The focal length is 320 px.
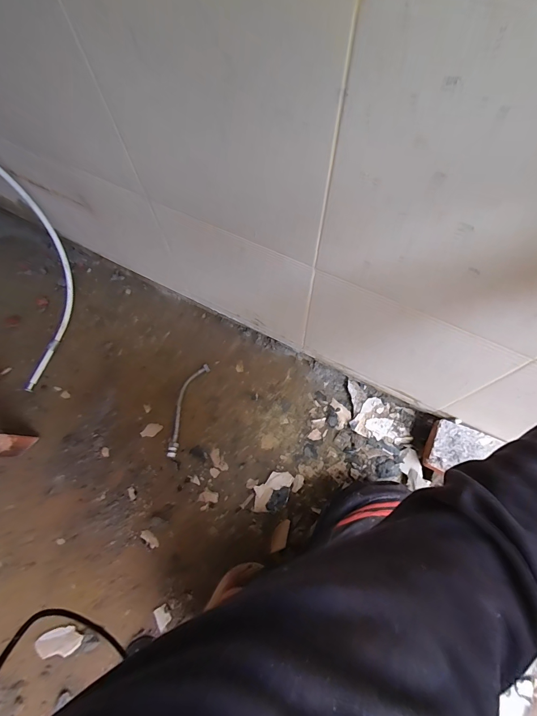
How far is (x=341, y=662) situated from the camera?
0.128m

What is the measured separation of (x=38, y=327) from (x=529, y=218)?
101.9 centimetres

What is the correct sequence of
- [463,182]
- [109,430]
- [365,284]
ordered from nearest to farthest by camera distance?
1. [463,182]
2. [365,284]
3. [109,430]

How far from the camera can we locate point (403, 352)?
60.0 cm

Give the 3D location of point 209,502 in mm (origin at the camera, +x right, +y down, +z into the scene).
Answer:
(-131, 323, 721)

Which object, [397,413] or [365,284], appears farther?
[397,413]

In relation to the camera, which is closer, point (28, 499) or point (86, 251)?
point (28, 499)

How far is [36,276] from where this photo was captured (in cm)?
91.8

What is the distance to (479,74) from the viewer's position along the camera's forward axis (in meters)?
0.234

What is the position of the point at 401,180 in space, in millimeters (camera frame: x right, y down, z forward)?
(134, -179, 325)

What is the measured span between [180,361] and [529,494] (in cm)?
78.5

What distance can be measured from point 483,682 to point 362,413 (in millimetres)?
670

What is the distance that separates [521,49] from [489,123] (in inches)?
1.78

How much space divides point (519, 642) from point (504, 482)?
6.9cm

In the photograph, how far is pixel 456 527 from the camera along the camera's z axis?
16.9cm

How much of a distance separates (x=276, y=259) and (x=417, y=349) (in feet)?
0.955

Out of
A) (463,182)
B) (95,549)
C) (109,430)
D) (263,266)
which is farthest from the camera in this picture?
(109,430)

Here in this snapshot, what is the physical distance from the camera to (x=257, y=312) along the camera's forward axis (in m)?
0.737

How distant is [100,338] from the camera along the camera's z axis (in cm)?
86.3

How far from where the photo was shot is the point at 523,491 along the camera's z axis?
16.7cm

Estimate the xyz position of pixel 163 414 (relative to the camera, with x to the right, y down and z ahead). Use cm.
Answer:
(-26.0, 14.2, 80.3)

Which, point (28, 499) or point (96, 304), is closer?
point (28, 499)

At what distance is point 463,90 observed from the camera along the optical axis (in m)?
0.245
